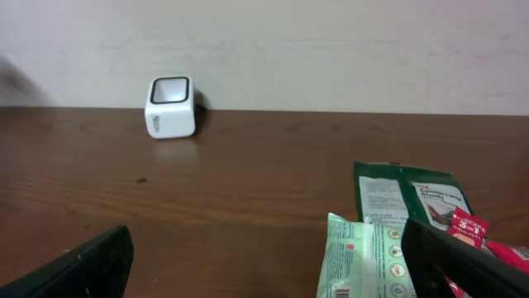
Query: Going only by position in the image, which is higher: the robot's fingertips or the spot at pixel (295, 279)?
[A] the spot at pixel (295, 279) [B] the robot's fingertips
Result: B
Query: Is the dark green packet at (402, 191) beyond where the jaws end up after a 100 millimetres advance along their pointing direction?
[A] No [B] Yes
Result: B
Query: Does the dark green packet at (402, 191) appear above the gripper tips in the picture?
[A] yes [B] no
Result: A
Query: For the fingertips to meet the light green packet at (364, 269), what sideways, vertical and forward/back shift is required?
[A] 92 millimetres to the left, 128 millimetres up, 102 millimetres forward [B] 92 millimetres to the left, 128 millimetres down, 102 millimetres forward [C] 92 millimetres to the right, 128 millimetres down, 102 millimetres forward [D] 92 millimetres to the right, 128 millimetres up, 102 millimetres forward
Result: C
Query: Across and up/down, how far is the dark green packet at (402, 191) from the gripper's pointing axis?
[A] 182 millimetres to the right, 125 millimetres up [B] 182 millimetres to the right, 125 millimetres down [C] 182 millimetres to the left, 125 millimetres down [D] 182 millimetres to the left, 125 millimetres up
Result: B
